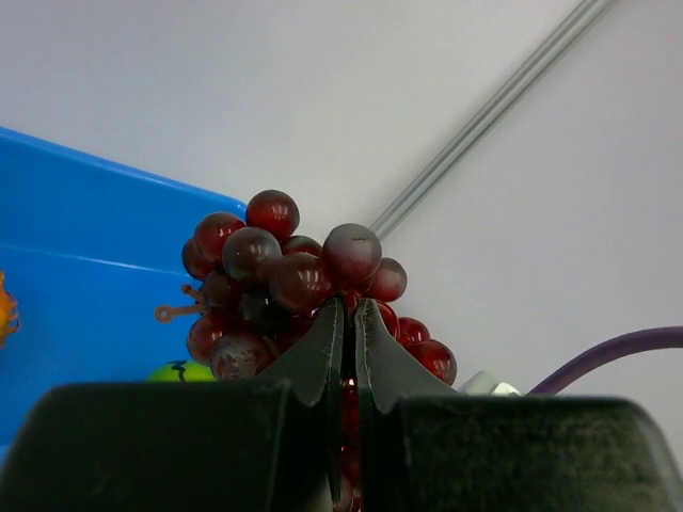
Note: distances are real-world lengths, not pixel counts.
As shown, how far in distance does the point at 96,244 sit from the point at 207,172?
0.23 metres

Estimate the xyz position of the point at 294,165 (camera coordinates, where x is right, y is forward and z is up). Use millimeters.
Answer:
(-91, 716, 156)

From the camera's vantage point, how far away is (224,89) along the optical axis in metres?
0.57

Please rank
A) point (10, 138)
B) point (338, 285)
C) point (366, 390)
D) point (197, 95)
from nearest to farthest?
point (366, 390), point (338, 285), point (10, 138), point (197, 95)

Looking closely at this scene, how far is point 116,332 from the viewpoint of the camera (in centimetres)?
44.7

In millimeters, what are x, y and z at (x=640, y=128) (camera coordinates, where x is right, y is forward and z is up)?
(434, 609, 190)

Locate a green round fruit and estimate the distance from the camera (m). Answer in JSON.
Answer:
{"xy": [179, 371], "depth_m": 0.374}

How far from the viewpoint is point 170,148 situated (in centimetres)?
60.3

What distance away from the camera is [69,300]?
0.44 m

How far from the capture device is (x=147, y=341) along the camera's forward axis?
46.3 centimetres

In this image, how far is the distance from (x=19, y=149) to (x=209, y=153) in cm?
27.5

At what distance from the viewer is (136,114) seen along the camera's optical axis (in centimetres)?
54.7

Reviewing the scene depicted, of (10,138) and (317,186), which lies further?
(317,186)

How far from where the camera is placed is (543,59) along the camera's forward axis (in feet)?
2.36

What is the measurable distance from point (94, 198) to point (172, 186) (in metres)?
0.08

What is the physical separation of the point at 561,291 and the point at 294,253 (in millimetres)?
614

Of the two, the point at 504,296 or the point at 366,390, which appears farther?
the point at 504,296

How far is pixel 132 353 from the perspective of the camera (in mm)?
443
